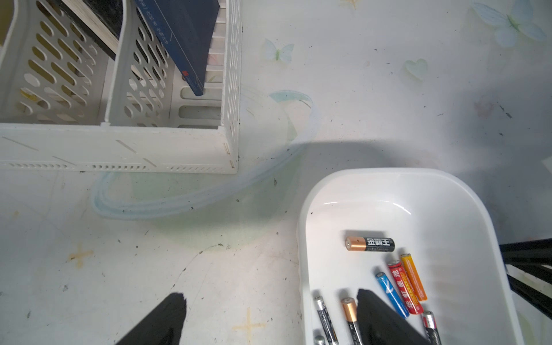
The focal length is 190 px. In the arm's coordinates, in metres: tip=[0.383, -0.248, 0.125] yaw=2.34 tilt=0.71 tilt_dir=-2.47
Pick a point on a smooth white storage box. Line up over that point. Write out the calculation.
Smooth white storage box: at (448, 191)
Going straight down, the gripper lands at: (260, 261)
Offset right in the picture: about 0.167 m
Offset up in the picture: about 0.062 m
Picture right, in the arm's axes = (cos(yaw), sin(yaw)) = (cos(2.34), sin(2.34)) = (-0.696, 0.718)
Picture up, in the arm's axes = (-sin(yaw), cos(yaw)) = (-0.718, -0.696)
Move = offset right * picture right + offset up * picture up = 0.167 * (-0.696, 0.718) + 0.062 * (-0.718, -0.696) = (-0.161, 0.077) m
Target = tip + move = (0.383, -0.248) + (-0.161, 0.077) = (0.222, -0.171) m
Distance to move = sqrt((-0.161)^2 + 0.077^2) = 0.178 m
Lined up already (within 0.02 m)? 0.178 >= 0.02, so no
